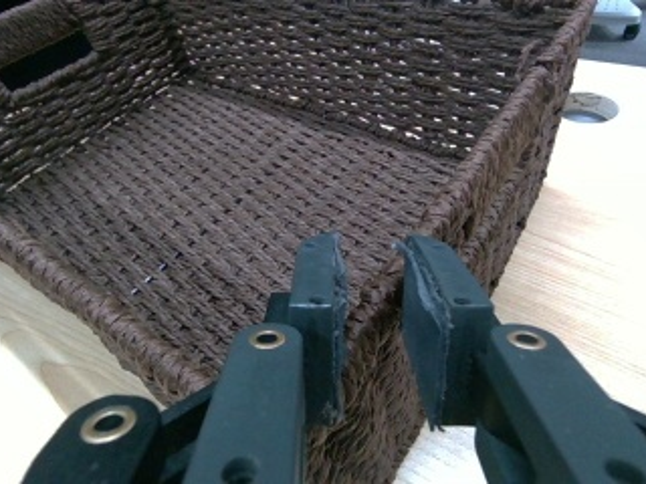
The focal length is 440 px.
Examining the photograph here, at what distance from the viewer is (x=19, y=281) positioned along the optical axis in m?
0.309

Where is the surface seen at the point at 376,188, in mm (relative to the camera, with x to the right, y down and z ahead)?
(37, -37, 302)

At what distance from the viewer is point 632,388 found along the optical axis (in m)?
0.198

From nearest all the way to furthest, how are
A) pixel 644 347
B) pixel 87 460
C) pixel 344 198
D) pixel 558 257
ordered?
pixel 87 460 < pixel 644 347 < pixel 558 257 < pixel 344 198

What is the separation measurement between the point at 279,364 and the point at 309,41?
0.316 meters

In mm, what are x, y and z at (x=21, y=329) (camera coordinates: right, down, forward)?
(-189, 55, 278)

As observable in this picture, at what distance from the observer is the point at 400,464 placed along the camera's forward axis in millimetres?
189

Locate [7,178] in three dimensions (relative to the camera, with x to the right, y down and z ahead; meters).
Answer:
(-0.249, -0.050, 0.350)

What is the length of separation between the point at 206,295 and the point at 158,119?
0.217m

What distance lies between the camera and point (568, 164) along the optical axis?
12.24 inches

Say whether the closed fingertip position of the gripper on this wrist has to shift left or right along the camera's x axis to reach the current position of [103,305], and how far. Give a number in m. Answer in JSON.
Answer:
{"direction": "left", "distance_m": 0.063}

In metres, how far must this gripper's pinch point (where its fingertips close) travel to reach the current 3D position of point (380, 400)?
0.039

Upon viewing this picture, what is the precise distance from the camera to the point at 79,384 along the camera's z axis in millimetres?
244

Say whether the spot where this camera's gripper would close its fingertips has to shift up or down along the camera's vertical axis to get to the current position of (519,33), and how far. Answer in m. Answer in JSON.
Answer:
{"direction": "up", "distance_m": 0.123}

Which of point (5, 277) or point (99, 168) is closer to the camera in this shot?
point (5, 277)

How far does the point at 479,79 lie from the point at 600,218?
11.6cm

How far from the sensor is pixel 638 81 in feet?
1.219

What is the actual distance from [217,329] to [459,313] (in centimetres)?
19.3

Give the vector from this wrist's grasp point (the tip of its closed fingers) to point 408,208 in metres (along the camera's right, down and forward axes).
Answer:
(0.045, -0.028, 0.174)

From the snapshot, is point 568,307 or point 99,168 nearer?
point 568,307

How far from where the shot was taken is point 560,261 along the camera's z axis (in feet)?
0.832

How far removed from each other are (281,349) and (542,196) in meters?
0.277

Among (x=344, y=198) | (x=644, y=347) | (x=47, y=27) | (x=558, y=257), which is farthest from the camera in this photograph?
(x=47, y=27)

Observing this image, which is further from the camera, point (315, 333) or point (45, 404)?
point (45, 404)

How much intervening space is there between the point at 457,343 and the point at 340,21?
28.8 cm

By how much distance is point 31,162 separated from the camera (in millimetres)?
360

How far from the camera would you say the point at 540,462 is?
0.051 metres
